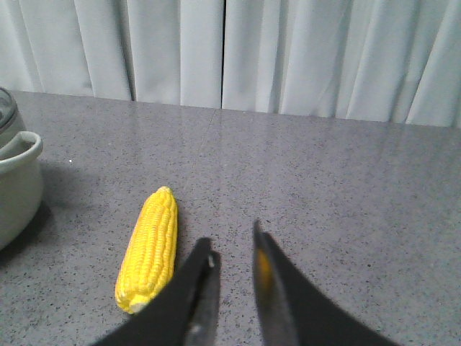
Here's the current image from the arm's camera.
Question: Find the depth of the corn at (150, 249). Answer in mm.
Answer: About 344 mm

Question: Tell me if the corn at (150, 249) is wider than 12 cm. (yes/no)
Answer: No

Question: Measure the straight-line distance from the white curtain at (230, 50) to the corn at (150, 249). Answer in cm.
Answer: About 48.0 cm

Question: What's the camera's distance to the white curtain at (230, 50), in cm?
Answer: About 70.4 cm

